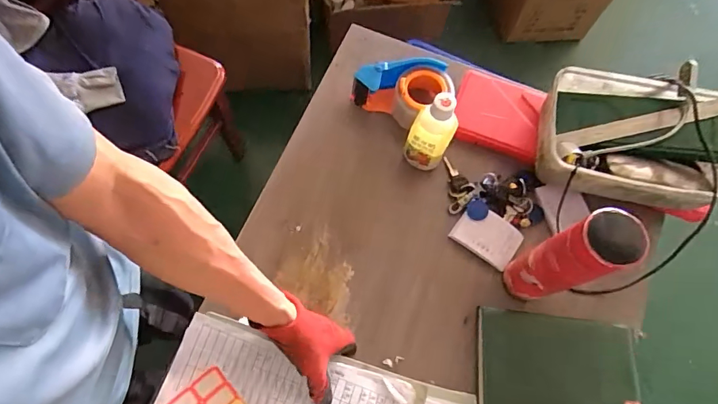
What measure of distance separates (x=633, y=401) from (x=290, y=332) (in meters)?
0.446

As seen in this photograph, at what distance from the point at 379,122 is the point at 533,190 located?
10.53 inches

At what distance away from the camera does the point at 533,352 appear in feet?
1.982

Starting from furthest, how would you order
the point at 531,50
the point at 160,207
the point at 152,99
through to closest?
the point at 531,50 > the point at 152,99 > the point at 160,207

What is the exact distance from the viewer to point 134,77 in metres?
0.975

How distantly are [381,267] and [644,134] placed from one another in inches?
15.99

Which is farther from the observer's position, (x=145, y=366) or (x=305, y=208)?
(x=145, y=366)

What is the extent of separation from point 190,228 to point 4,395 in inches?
7.20

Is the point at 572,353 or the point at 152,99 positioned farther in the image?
the point at 152,99

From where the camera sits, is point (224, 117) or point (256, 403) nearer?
point (256, 403)

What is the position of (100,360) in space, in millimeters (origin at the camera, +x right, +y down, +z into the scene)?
(-212, 130, 337)

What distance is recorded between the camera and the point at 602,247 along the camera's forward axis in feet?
1.530

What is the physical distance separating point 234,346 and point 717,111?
714mm

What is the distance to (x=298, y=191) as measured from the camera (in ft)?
2.244

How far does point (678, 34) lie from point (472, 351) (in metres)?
1.323

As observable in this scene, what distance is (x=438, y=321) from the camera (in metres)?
0.633

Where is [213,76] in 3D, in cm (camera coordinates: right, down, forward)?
(-35.2, -30.1, 103.9)

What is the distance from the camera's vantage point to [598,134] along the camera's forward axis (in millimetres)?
652

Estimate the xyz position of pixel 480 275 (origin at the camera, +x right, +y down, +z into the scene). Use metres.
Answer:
(0.175, 0.108, 0.653)

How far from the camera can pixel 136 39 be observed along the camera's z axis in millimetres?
976

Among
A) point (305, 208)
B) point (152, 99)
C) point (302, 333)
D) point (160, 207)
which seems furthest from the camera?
point (152, 99)

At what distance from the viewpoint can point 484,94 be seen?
0.724m

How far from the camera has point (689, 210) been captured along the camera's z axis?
65.9 centimetres
